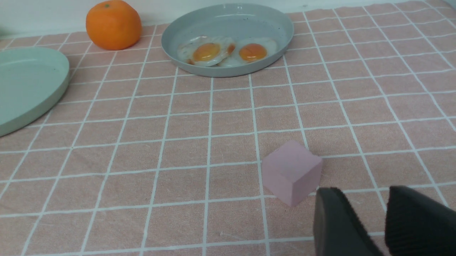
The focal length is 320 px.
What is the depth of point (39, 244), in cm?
25.9
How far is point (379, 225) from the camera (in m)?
0.24
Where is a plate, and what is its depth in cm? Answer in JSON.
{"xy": [241, 21], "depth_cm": 50.3}
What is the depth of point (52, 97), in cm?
38.3
